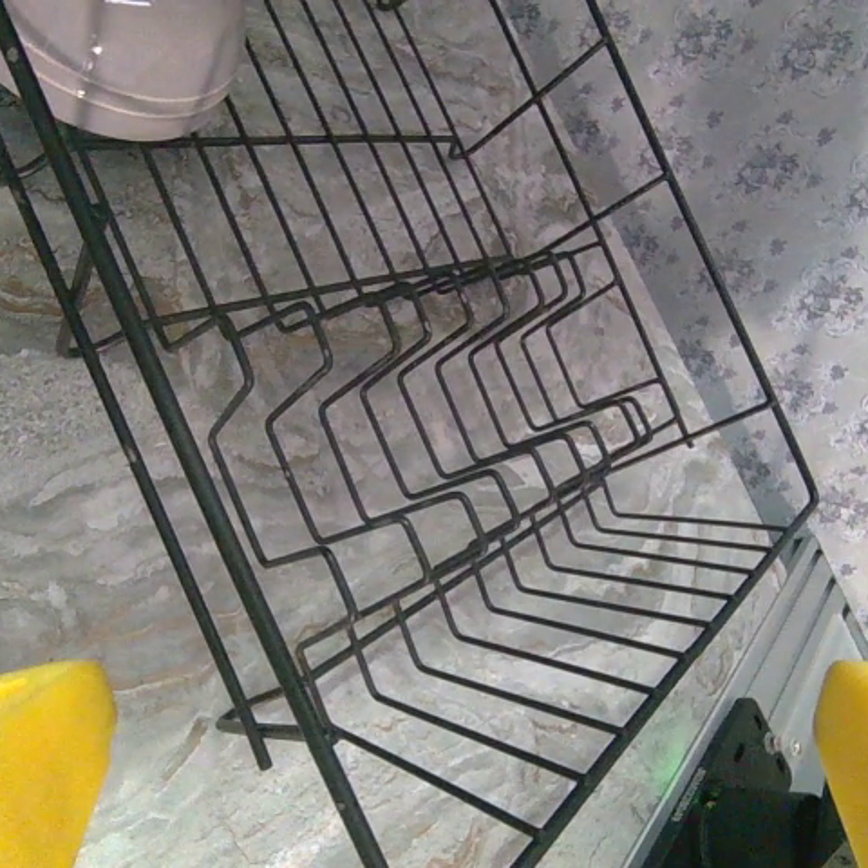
Does the direction the gripper faces take it within 0.04 m of the rack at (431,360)? -> No.
Robot, how far forward along the gripper's axis is the rack from your fingertips? Give it in meters. Tell me briefly. -> 0.304 m along the approach axis.
